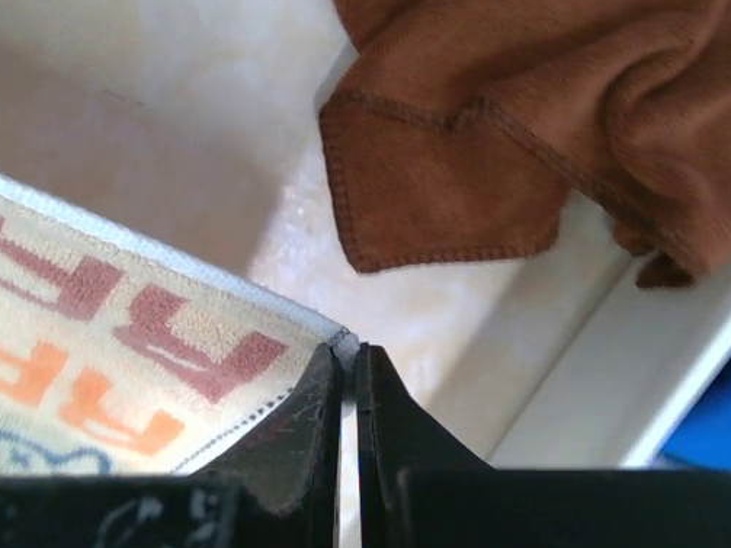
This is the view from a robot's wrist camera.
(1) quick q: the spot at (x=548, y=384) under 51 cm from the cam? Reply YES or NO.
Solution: YES
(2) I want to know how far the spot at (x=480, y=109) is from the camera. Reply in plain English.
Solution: The distance between the lens and the spot at (x=480, y=109) is 19.4 cm.
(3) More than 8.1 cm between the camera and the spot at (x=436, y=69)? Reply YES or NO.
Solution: YES
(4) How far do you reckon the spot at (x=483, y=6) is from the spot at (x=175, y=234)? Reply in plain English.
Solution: As the crow flies, the spot at (x=483, y=6) to the spot at (x=175, y=234) is 12.5 cm.
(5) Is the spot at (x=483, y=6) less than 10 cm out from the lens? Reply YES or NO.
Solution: NO
